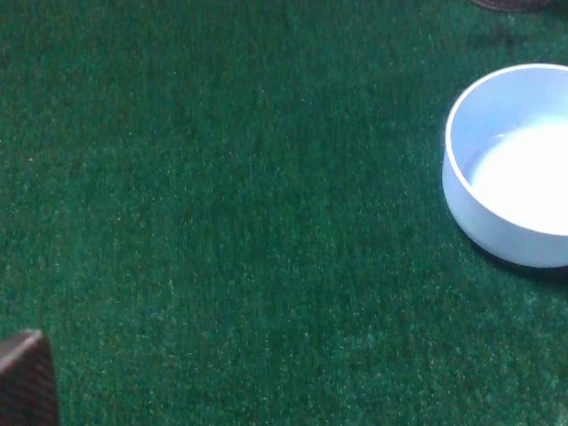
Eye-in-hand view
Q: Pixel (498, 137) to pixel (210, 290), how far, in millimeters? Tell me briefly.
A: Somewhere around 202 mm.
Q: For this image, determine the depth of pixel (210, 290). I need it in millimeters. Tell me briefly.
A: About 398 mm.
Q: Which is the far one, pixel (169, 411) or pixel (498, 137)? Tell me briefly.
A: The farther one is pixel (498, 137).
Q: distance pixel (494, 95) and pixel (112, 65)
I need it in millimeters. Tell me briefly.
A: Around 259 mm.
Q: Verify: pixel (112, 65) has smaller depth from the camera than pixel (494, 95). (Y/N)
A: N.
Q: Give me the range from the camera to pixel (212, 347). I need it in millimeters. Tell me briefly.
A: I'd say 381 mm.
